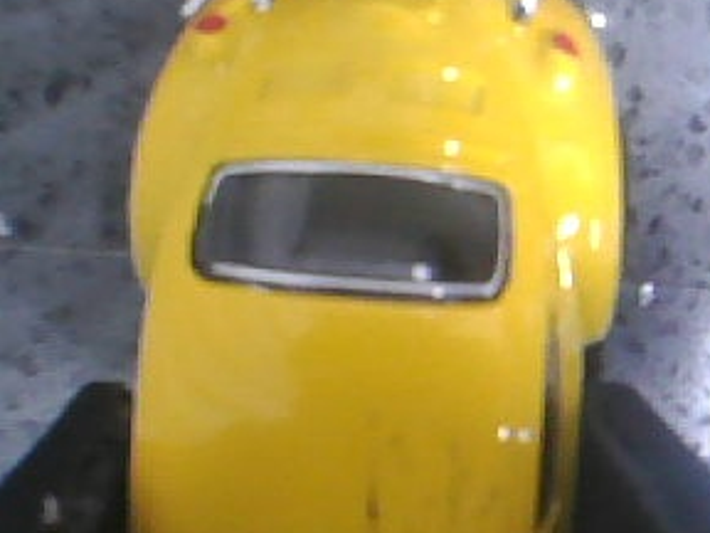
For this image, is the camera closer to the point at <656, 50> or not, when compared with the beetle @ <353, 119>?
no
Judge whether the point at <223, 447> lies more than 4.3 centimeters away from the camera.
yes
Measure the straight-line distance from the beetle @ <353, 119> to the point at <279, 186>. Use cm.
0.8
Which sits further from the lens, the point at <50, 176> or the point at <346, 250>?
point at <50, 176>
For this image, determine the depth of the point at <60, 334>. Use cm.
14.4
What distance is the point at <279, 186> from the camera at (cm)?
9.9
